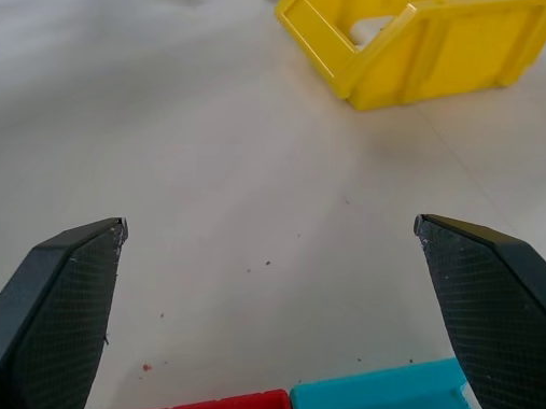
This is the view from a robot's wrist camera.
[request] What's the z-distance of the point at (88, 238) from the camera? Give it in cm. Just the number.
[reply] 8.1
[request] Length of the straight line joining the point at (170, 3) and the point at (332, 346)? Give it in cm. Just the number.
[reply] 34.9
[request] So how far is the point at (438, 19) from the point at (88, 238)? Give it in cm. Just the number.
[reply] 24.5
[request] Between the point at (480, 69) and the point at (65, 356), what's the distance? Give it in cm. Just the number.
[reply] 31.8
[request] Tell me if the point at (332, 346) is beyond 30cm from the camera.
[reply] no
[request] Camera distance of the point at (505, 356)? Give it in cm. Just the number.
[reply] 7.2
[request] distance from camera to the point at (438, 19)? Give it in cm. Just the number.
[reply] 25.1
